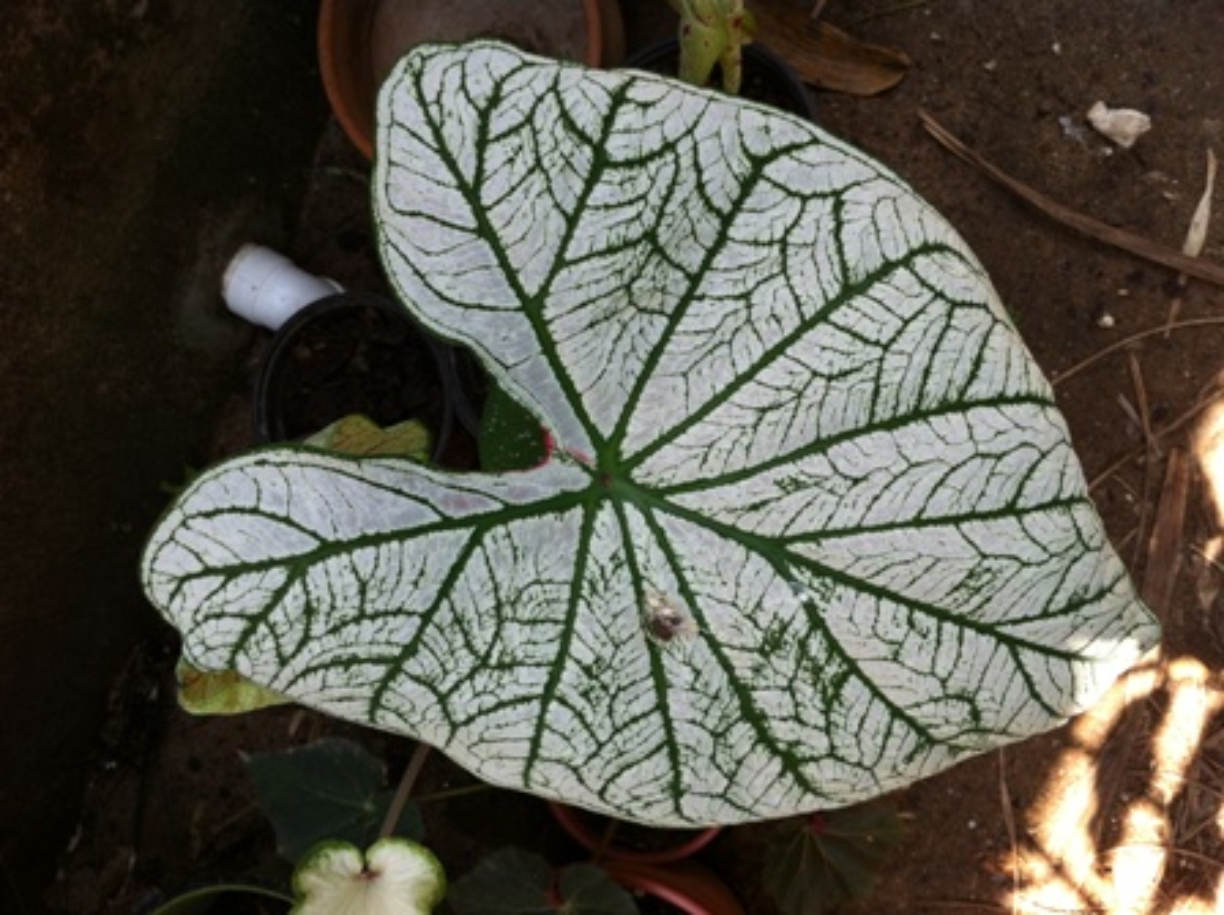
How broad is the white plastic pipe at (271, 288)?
approximately 39 millimetres
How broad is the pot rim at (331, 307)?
approximately 97 millimetres
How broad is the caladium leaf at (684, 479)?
approximately 347 millimetres
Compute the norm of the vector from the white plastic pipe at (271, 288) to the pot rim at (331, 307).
approximately 67 millimetres
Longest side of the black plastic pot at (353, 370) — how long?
approximately 101 millimetres
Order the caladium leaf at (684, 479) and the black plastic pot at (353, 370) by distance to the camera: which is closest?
the caladium leaf
